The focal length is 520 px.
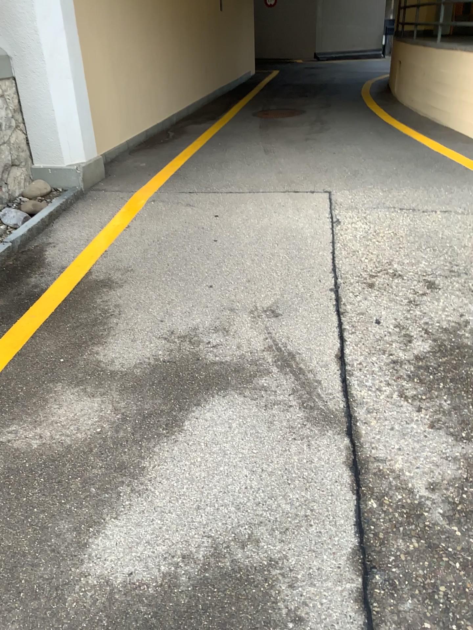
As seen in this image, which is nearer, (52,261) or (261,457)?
(261,457)

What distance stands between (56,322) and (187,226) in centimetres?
136

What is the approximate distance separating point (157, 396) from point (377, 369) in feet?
3.23

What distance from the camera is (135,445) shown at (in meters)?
2.03

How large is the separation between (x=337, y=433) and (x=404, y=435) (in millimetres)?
249

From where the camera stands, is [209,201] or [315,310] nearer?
[315,310]

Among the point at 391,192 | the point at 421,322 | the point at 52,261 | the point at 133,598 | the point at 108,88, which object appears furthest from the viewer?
the point at 108,88

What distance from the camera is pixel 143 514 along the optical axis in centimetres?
175

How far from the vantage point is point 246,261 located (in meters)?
3.35

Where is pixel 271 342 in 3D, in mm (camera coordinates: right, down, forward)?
(176, 168, 2580)

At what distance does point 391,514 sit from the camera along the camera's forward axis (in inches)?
67.0

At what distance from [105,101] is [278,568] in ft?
14.6

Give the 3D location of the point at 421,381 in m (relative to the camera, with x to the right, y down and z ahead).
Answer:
(0.80, 0.32, 2.25)

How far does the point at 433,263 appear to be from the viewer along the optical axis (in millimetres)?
3227

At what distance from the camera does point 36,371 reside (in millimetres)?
2498

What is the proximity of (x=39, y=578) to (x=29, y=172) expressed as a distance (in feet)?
12.1

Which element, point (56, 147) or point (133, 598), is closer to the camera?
point (133, 598)

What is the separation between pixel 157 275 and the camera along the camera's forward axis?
3.27 m

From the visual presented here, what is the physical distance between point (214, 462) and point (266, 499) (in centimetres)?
25

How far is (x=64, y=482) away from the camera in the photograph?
1897 millimetres

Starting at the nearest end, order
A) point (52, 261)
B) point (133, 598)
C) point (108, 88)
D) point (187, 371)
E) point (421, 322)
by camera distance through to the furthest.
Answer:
1. point (133, 598)
2. point (187, 371)
3. point (421, 322)
4. point (52, 261)
5. point (108, 88)

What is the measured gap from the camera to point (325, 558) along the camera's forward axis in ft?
5.19

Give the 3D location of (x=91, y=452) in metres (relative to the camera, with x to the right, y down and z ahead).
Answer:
(-0.56, 0.56, 2.01)
